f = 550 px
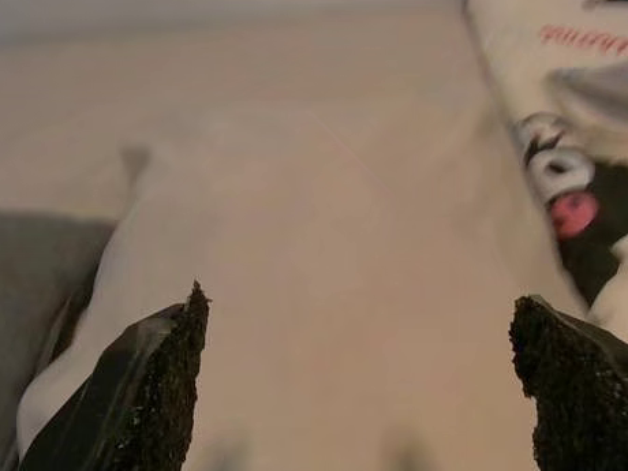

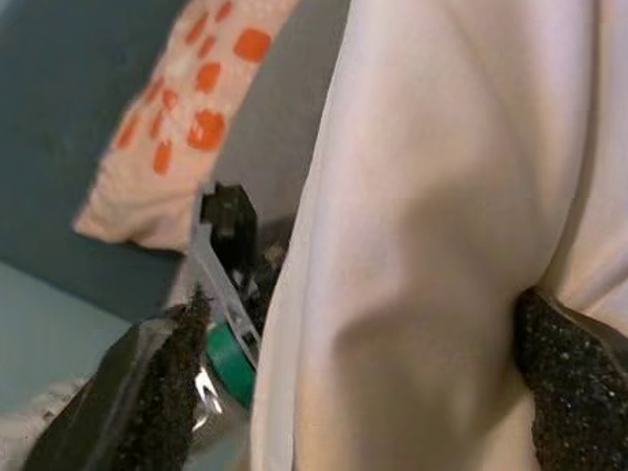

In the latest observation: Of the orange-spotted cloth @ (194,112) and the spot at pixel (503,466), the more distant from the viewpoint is the orange-spotted cloth @ (194,112).
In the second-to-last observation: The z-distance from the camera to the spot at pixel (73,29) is 88.6 cm.
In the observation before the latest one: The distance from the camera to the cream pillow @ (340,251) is 31.7 cm.
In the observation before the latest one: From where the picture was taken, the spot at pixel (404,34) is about 81.7 cm away.
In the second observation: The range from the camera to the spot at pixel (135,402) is 7.6 cm.
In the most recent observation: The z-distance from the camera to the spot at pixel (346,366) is 8.3 cm.
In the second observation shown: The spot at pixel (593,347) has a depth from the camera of 8.2 cm.
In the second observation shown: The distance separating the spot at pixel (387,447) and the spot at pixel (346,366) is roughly 1.6 cm.
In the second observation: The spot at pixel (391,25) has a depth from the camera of 9.4 cm.
